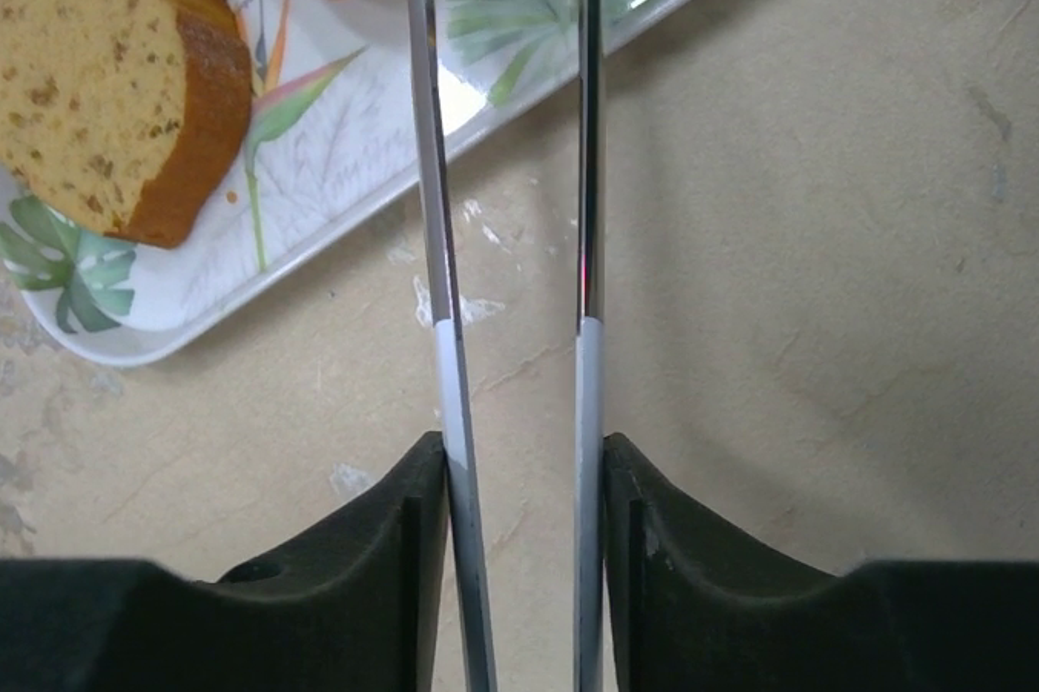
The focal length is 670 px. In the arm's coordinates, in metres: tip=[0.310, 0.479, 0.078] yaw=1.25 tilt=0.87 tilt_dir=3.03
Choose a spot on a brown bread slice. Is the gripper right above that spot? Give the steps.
Brown bread slice: at (94, 85)
Spot straight below the gripper: (576, 415)
Offset right in the picture ≈ -0.144 m
Offset up in the picture ≈ 0.104 m
Picture right, in the arm's axes = (cos(yaw), sin(yaw)) = (cos(1.25), sin(1.25)) = (0.315, 0.949)
Picture up, in the arm's axes = (-sin(yaw), cos(yaw)) = (-0.949, 0.315)
Move = offset right × picture right + offset up × picture up = -0.144 × (0.315, 0.949) + 0.104 × (-0.949, 0.315) = (-0.144, -0.104) m
Goal = tip + move = (0.310, 0.479) + (-0.144, -0.104) = (0.166, 0.375) m
Length of the move = √((-0.144)² + (-0.104)²) = 0.178 m
Lined up (within 0.02 m)? 0.178 ≥ 0.02, so no
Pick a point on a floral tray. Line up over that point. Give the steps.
Floral tray: at (122, 296)
Spot straight below the gripper: (576, 415)
Offset right in the picture ≈ -0.165 m
Offset up in the picture ≈ 0.041 m
Picture right, in the arm's axes = (cos(yaw), sin(yaw)) = (cos(1.25), sin(1.25)) = (0.315, 0.949)
Picture up, in the arm's axes = (-sin(yaw), cos(yaw)) = (-0.949, 0.315)
Move = offset right × picture right + offset up × picture up = -0.165 × (0.315, 0.949) + 0.041 × (-0.949, 0.315) = (-0.091, -0.144) m
Goal = tip + move = (0.310, 0.479) + (-0.091, -0.144) = (0.219, 0.335) m
Length of the move = √((-0.091)² + (-0.144)²) = 0.170 m
Lined up already (within 0.02 m)? 0.170 ≥ 0.02, so no
